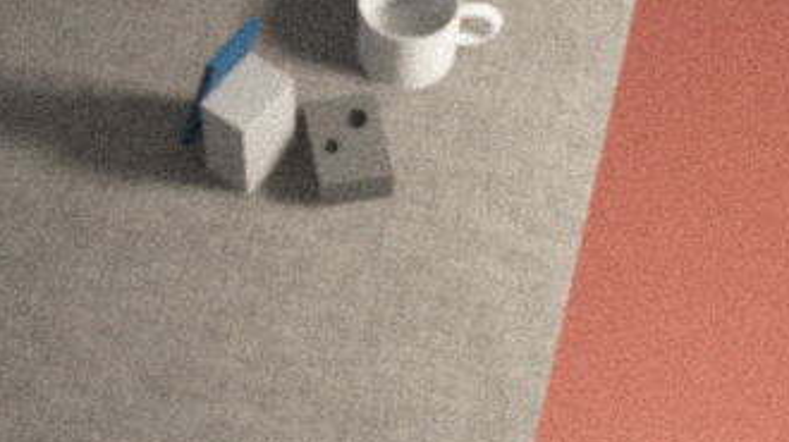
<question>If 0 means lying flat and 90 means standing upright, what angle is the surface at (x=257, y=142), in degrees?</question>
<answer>90 deg</answer>
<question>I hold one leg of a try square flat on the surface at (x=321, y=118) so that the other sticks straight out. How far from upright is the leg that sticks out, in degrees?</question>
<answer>1 deg</answer>
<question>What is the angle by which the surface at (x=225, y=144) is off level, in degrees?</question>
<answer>90 deg</answer>
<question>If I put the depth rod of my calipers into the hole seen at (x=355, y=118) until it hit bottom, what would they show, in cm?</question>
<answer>1.1 cm</answer>
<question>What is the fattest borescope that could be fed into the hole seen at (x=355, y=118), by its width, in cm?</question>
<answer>1.7 cm</answer>
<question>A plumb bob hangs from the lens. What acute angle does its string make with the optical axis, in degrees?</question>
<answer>30 deg</answer>
